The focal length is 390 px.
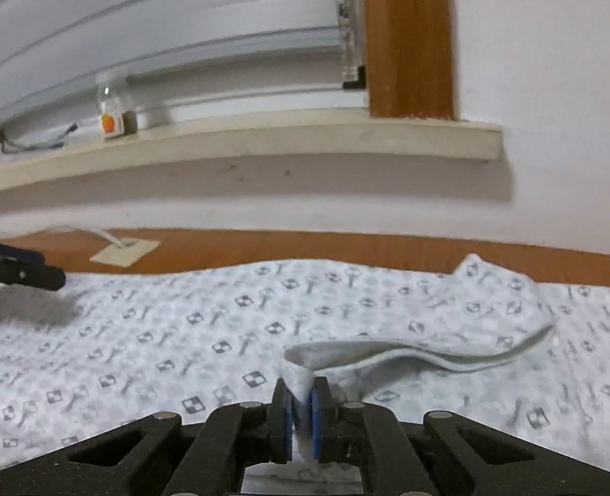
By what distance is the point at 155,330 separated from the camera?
23.5 cm

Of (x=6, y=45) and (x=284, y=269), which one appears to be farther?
(x=6, y=45)

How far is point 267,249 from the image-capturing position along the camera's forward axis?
35.2cm

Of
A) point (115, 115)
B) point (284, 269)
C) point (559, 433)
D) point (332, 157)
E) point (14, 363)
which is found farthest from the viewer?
point (115, 115)

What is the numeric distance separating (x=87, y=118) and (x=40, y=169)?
135mm

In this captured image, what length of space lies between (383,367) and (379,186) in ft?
0.721

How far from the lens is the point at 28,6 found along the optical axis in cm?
40.8

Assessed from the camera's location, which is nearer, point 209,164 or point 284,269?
point 284,269

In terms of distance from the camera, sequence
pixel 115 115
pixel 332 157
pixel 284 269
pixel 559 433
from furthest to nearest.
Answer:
pixel 115 115 → pixel 332 157 → pixel 284 269 → pixel 559 433

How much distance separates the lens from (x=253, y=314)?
244 millimetres

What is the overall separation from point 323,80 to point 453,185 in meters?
0.186

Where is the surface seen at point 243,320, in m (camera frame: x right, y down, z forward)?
(-0.037, 0.044, 0.240)

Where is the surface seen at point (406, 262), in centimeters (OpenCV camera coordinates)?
(8.2, 1.0, 31.7)

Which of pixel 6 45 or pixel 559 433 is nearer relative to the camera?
pixel 559 433

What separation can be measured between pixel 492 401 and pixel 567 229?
0.248m

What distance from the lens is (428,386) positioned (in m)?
0.155

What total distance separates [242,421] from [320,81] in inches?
15.65

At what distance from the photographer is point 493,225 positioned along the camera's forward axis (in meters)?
0.337

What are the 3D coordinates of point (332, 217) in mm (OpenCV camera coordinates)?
(25, -28, 372)

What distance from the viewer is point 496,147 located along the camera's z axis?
0.913 feet

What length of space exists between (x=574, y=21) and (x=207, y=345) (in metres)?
0.384

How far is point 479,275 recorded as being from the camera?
0.252 metres

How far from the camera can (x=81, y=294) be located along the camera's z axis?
0.918 feet
